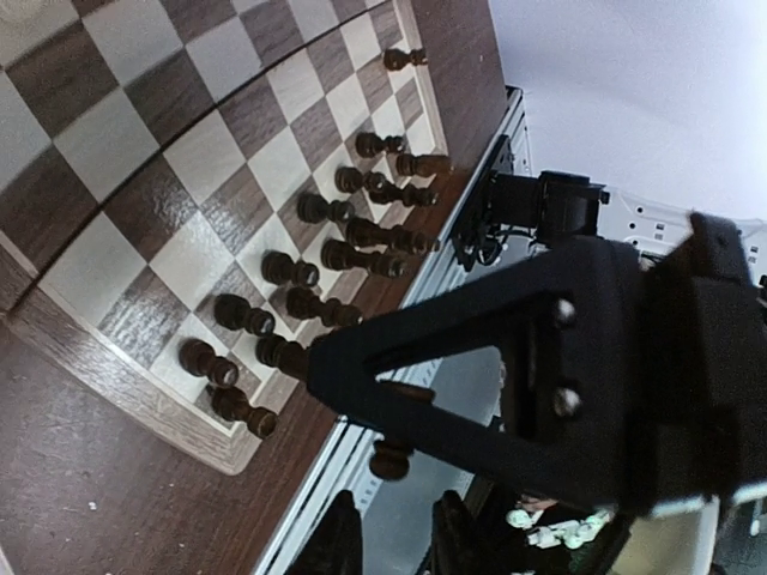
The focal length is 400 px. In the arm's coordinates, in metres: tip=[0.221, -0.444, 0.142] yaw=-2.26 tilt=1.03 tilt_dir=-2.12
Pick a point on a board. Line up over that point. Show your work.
Board: at (182, 236)
Where the gripper would land: (171, 383)
Gap right in the picture ≈ 0.015 m
Gap up in the picture ≈ 0.059 m
Picture right, in the arm's axes = (cos(yaw), sin(yaw)) = (cos(-2.26), sin(-2.26)) = (-0.636, -0.772)
Picture up, in the arm's axes = (-sin(yaw), cos(yaw)) = (0.772, -0.636)
Move = gap right × picture right + gap up × picture up = 0.015 × (-0.636, -0.772) + 0.059 × (0.772, -0.636) = (0.036, -0.049) m
New position = tip + move = (0.221, -0.444) + (0.036, -0.049) = (0.257, -0.493) m
Distance to move = √(0.036² + (-0.049)²) = 0.061 m
Lined up before moving (within 0.02 m)? 0.061 ≥ 0.02, so no
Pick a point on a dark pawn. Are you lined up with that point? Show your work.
Dark pawn: at (198, 358)
Where the gripper would land: (171, 383)
Gap right in the picture ≈ 0.010 m
Gap up in the picture ≈ 0.011 m
Picture right, in the arm's axes = (cos(yaw), sin(yaw)) = (cos(-2.26), sin(-2.26)) = (-0.636, -0.772)
Picture up, in the arm's axes = (-sin(yaw), cos(yaw)) = (0.772, -0.636)
Move = gap right × picture right + gap up × picture up = 0.010 × (-0.636, -0.772) + 0.011 × (0.772, -0.636) = (0.002, -0.015) m
New position = tip + move = (0.221, -0.444) + (0.002, -0.015) = (0.223, -0.459) m
Distance to move = √(0.002² + (-0.015)²) = 0.015 m
Lined up (within 0.02 m)? 0.015 < 0.02, so yes
